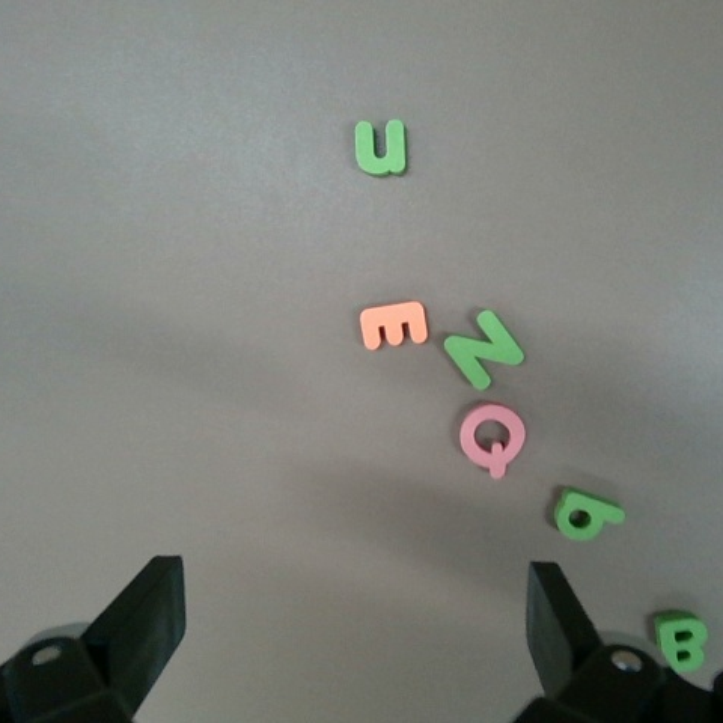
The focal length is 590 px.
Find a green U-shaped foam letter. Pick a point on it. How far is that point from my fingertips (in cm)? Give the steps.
Where the fingertips would meet: at (356, 588), depth ≈ 16.4 cm
Green U-shaped foam letter: at (393, 158), depth ≈ 27.5 cm
Ahead = object depth − fingertip depth = 27.5 − 16.4 = 11.1 cm
Right of the fingertips ≈ 1.1 cm
Down from the fingertips ≈ -16.1 cm
Total distance = √(ahead² + right² + down²) = √(11.1² + 1.1² + (-16.1)²) = 19.6 cm
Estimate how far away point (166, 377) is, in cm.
30.6
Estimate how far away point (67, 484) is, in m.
0.32
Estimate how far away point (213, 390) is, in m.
0.31
